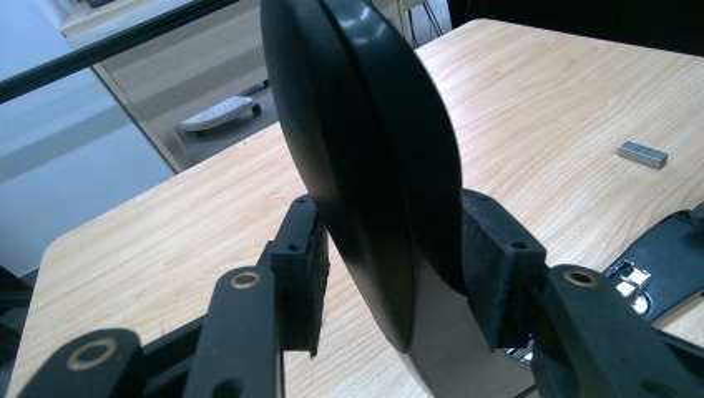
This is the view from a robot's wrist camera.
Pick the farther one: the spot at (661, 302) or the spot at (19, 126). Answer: It's the spot at (19, 126).
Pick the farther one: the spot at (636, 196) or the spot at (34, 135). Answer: It's the spot at (34, 135).
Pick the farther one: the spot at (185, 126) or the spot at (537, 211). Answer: It's the spot at (185, 126).
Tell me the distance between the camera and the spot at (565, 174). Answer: Roughly 34.5 cm from the viewpoint.
